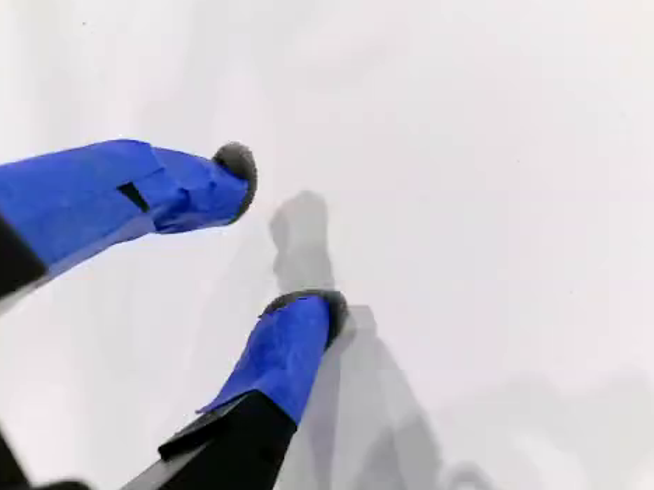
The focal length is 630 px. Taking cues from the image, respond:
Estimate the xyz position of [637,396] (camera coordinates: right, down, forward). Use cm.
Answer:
(5.6, 2.7, 11.1)

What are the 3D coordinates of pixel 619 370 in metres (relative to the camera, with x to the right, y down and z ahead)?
(0.053, 0.023, 0.112)

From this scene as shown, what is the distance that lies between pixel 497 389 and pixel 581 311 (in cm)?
2.3

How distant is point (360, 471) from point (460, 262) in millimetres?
51

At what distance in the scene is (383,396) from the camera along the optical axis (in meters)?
0.136

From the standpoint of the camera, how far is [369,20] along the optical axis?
0.443 feet

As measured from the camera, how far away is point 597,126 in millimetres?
115

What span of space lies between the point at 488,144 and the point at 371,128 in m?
0.026

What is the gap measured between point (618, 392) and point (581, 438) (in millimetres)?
11

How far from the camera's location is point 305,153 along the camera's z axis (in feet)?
0.473

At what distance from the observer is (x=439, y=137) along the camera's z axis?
0.420ft

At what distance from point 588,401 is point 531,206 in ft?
0.124

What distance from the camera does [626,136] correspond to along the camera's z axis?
0.112 meters

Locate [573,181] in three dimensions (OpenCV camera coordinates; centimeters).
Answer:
(4.6, -1.2, 11.6)

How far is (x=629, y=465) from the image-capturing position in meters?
0.112

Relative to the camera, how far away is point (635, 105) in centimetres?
11.2

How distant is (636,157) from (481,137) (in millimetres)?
29

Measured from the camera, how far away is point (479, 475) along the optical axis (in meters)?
0.126
